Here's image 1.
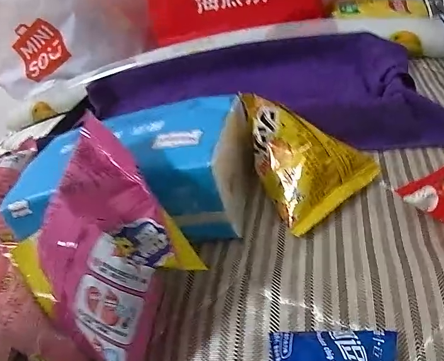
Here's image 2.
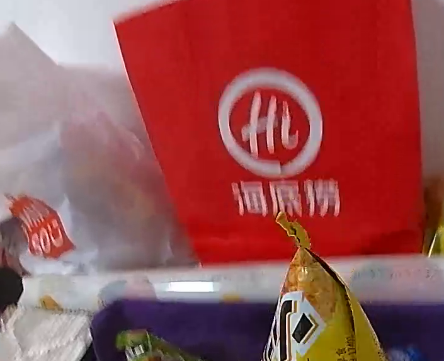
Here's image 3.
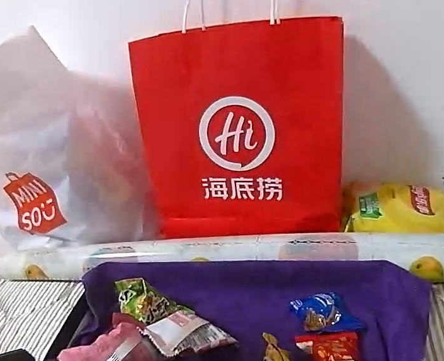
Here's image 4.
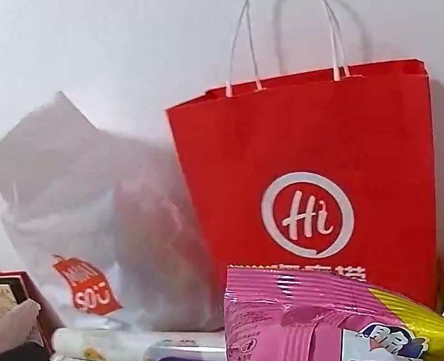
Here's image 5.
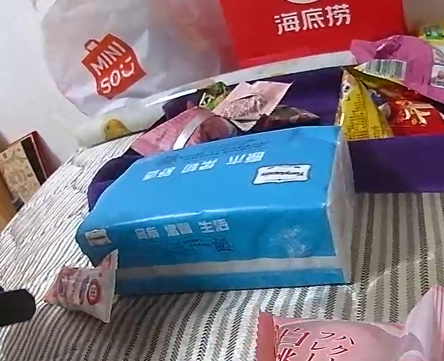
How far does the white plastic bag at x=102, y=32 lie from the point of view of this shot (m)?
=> About 0.502 metres
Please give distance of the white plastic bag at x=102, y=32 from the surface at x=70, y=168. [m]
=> About 0.196 metres
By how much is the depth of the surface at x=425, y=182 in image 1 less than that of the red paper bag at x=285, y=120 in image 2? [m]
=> 0.087 metres
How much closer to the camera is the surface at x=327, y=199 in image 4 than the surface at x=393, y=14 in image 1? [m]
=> 0.140 metres
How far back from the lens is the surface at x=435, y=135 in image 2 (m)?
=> About 0.342 metres
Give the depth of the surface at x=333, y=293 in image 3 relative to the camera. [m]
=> About 0.364 metres
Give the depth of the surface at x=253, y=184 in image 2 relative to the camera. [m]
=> About 0.325 metres
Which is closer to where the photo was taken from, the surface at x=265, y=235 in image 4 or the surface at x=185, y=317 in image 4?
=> The surface at x=265, y=235 in image 4
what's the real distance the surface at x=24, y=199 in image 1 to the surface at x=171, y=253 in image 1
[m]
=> About 0.125 metres
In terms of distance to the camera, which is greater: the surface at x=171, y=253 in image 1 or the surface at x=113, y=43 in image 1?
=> The surface at x=113, y=43 in image 1
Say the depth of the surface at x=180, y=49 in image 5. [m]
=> About 0.521 metres
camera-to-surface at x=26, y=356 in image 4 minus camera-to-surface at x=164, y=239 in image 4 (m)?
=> About -0.281 metres
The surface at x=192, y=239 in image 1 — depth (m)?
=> About 0.220 metres
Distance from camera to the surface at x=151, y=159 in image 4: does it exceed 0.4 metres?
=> Yes
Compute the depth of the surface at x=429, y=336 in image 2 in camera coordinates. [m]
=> About 0.224 metres
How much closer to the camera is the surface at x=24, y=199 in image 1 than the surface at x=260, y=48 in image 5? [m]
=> 0.280 metres
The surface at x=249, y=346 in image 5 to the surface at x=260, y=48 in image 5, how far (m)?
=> About 0.419 metres
